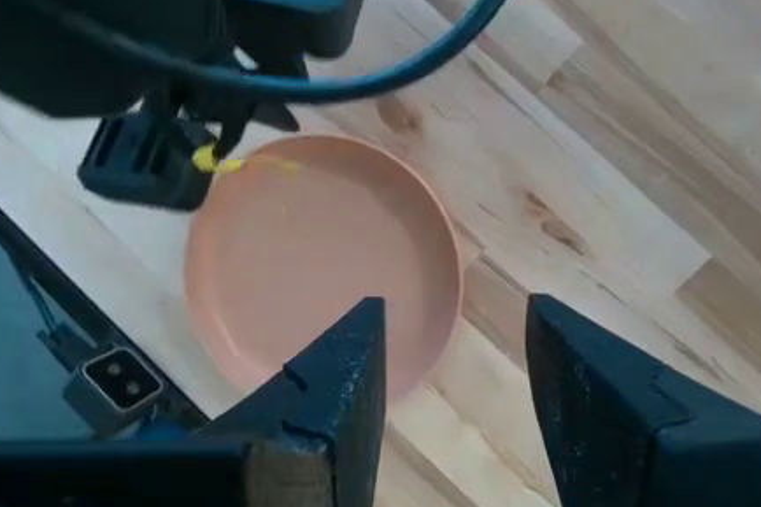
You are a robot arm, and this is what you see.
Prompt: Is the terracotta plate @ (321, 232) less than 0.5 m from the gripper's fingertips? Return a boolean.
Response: true

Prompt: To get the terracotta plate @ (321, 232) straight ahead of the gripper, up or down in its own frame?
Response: down

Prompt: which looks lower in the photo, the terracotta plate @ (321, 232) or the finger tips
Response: the finger tips

